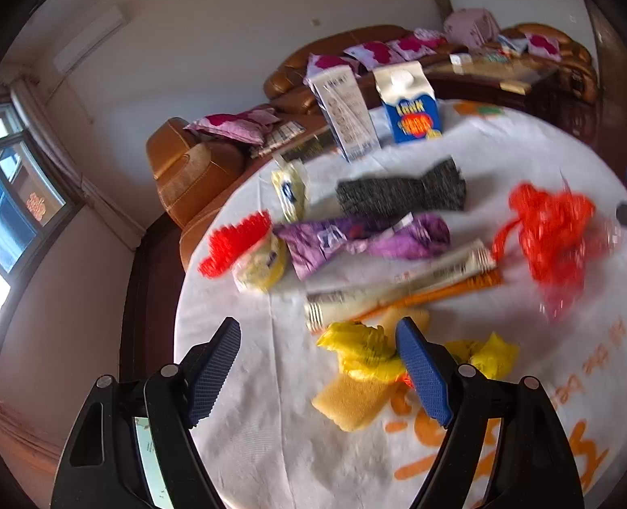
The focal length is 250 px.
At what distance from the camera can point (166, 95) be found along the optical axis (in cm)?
173.8

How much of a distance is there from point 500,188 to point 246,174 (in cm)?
107.2

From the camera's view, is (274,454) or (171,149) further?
(171,149)

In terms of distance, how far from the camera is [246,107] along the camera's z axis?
219.5cm

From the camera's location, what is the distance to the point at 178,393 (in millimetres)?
63

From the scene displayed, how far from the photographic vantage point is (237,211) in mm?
357

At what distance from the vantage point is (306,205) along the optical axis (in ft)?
0.892

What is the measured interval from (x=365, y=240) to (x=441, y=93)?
1526 millimetres

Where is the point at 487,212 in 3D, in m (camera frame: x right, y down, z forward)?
(0.160, -0.039, 0.186)

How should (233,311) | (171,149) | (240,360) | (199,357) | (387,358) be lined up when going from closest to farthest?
(199,357)
(387,358)
(240,360)
(233,311)
(171,149)

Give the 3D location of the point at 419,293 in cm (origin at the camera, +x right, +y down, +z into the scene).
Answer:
(7.4, 2.7, 16.2)

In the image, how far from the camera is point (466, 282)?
15.2cm

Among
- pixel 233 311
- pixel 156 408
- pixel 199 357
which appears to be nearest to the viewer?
pixel 156 408

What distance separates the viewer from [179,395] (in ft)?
0.207

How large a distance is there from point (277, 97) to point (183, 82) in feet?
3.205

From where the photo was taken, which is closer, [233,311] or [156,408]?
[156,408]

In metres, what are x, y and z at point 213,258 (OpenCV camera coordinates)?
(-0.082, 0.003, 0.195)

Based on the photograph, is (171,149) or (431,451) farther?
(171,149)

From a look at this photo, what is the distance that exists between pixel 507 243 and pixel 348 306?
5.54 inches

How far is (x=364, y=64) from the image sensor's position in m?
1.859

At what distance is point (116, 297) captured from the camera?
1.440 meters

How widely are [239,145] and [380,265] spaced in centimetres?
135.3

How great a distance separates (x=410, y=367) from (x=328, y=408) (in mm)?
49
